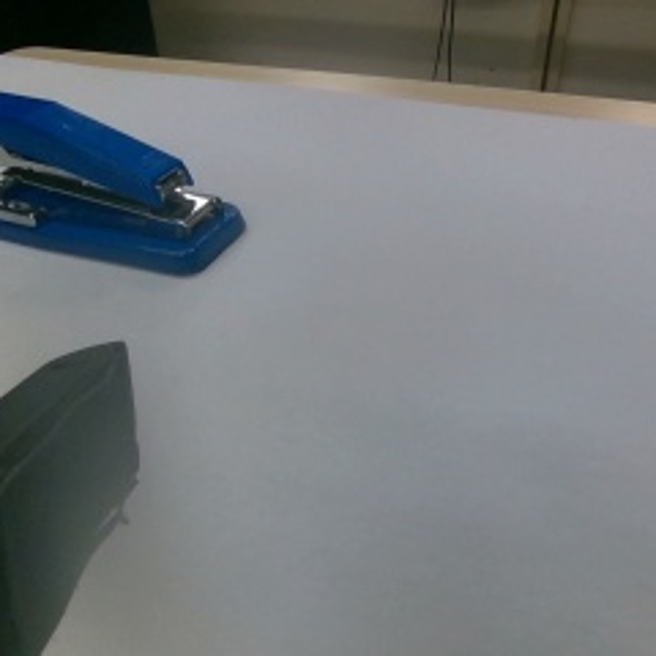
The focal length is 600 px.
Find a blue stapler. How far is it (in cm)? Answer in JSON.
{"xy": [91, 198], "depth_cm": 26.7}
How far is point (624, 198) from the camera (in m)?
0.29
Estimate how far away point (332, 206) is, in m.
0.29
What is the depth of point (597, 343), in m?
0.21
